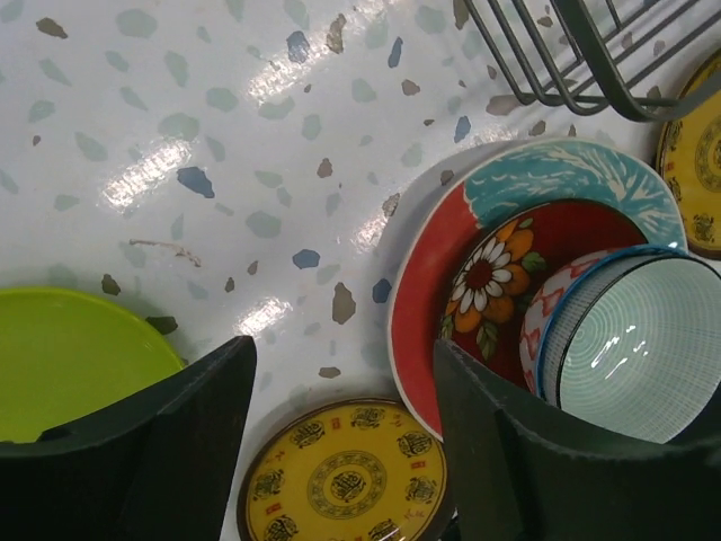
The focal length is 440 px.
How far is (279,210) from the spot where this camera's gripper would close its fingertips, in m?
0.125

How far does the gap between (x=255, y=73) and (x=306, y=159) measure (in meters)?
0.051

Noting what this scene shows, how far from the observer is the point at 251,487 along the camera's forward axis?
0.276m

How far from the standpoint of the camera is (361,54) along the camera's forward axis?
23.9 cm

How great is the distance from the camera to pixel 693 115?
29.4 cm

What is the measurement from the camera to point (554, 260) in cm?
27.7

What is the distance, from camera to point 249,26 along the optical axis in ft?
0.731

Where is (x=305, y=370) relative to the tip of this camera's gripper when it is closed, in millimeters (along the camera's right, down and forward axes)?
(-31, 36, 129)

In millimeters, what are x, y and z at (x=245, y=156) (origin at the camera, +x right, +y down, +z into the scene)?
(-67, -64, 238)

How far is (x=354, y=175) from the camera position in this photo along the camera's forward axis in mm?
254

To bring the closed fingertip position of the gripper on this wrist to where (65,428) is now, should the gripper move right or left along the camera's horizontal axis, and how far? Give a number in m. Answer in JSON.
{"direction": "left", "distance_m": 0.045}

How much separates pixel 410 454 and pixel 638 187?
0.760 ft

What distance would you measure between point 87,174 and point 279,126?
10.1 centimetres

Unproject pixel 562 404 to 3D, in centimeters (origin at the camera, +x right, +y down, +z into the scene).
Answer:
(10.3, 6.9, 23.1)

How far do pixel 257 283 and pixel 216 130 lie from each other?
87mm

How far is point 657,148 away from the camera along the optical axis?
0.972 feet

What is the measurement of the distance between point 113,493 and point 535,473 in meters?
0.062

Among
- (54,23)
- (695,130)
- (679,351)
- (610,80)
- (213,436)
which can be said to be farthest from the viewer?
(695,130)

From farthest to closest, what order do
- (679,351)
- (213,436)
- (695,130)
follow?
1. (695,130)
2. (679,351)
3. (213,436)

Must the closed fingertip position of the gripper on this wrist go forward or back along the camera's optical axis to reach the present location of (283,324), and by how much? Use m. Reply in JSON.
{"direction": "forward", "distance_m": 0.118}

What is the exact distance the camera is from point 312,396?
28.2 cm

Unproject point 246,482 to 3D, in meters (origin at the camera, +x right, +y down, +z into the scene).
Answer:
(-0.076, 0.130, 0.272)

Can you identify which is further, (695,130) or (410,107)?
(695,130)

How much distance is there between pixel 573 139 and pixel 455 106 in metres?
0.071

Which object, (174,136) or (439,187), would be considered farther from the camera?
(439,187)

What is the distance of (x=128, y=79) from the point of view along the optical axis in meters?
0.216

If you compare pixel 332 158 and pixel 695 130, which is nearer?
pixel 332 158
